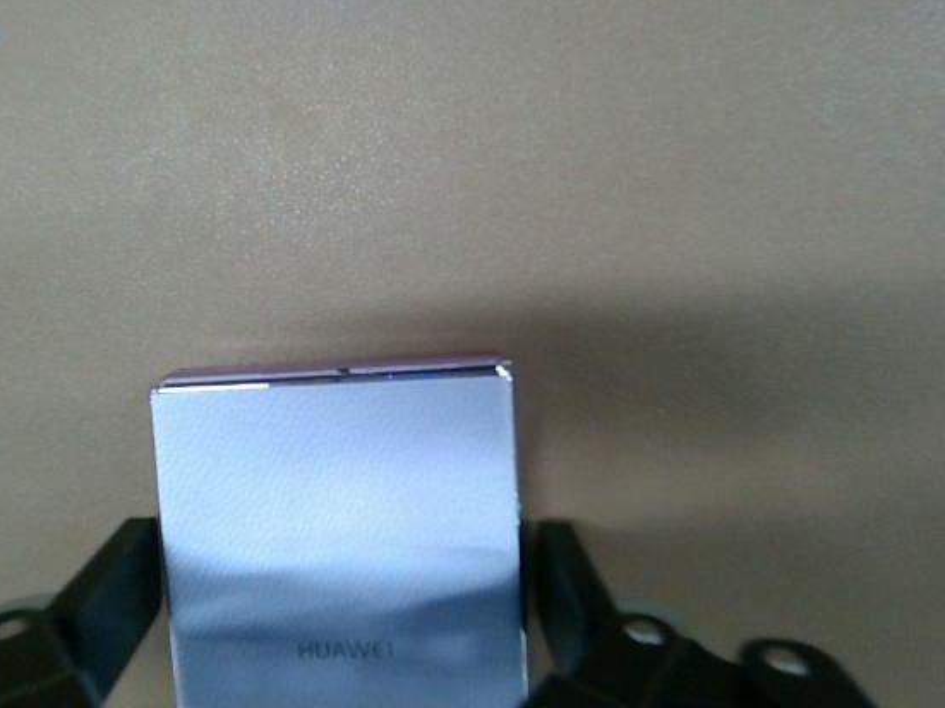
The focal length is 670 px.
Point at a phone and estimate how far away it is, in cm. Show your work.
Position in the image: (340, 515)
Endpoints: (162, 546), (519, 530)
Span in the image = sqrt((519 - 162)^2 + (546 - 530)^2) = 357 px
Actual span: about 7.5 cm
Depth = focal length * actual span / span in the image = 670 * 7.5 / 357 = 14.1 cm
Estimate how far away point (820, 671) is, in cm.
9.4
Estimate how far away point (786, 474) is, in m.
0.141
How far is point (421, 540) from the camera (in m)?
0.137
